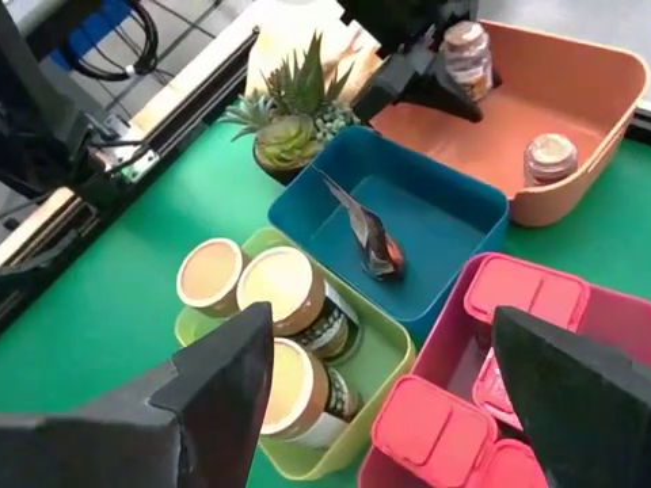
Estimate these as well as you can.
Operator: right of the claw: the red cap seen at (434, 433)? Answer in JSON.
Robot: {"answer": true}
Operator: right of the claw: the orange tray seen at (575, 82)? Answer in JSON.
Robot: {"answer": true}
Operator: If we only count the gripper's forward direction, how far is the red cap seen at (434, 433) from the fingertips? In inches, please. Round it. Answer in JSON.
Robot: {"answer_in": 4}
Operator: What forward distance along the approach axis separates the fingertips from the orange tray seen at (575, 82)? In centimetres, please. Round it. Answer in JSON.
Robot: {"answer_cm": 31}
